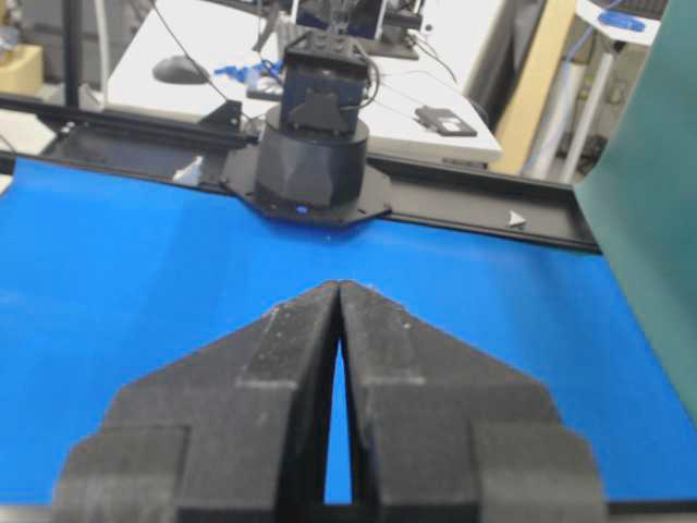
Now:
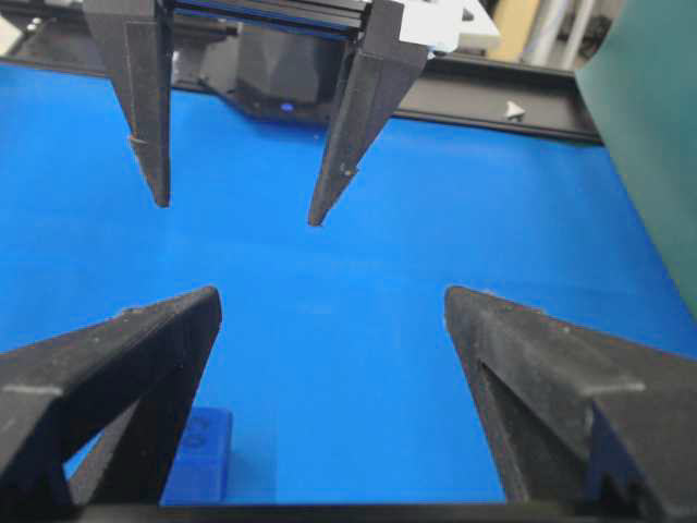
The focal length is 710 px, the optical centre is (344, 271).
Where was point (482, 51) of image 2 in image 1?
[484, 164]
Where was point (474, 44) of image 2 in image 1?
[476, 157]
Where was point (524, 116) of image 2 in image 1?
[525, 224]
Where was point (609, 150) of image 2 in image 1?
[608, 260]
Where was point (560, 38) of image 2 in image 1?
[559, 155]
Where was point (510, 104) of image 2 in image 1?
[511, 213]
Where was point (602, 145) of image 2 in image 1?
[601, 255]
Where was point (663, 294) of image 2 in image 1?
[663, 398]
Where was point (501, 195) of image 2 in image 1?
[504, 298]
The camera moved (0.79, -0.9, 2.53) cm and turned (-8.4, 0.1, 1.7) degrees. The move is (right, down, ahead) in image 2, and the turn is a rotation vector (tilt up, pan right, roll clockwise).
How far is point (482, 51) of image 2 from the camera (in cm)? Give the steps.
Match in image 1: (484, 164)
Lens distortion: small
Corrected for the turn = (484, 164) rotated by (8.4, -0.1, -1.7) degrees = (483, 50)
Disparity in x = 483 − 482 = 1 px, too small to triangulate
Depth ≈ 116.0 cm
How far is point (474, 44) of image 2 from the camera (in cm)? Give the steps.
Match in image 1: (476, 157)
Lens distortion: small
Corrected for the turn = (476, 157) rotated by (8.4, -0.1, -1.7) degrees = (474, 43)
Disparity in y = 43 − 44 = -1 px, too small to triangulate
Depth ≈ 107.8 cm
